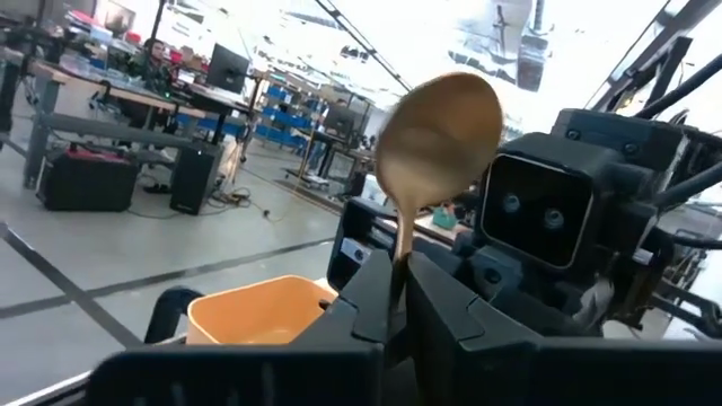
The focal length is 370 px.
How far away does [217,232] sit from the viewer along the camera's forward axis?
3015 millimetres

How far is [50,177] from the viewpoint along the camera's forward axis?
2.285 meters

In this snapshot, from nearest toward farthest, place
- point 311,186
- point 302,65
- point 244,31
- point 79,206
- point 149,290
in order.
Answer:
1. point 149,290
2. point 79,206
3. point 244,31
4. point 302,65
5. point 311,186

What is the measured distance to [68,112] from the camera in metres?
2.718

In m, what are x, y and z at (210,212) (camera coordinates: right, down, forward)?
(-1.432, 0.061, 3.411)

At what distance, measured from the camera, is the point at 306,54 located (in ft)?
16.551

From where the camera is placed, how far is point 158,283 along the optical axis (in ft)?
6.616

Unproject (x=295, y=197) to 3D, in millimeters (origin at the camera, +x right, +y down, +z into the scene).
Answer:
(-967, -115, 5171)

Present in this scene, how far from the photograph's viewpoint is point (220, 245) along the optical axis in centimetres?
281.5

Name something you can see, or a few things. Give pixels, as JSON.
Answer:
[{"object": "gold spoon", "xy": [438, 128]}]

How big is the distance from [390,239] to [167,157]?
414.1 centimetres

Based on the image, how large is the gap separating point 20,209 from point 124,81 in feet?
4.212

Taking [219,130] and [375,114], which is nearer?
[219,130]

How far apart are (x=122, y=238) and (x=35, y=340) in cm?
109.5

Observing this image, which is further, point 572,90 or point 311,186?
point 311,186

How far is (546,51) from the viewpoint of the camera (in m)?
3.764

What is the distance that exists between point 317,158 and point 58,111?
3.484 meters

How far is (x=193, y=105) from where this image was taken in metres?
3.672
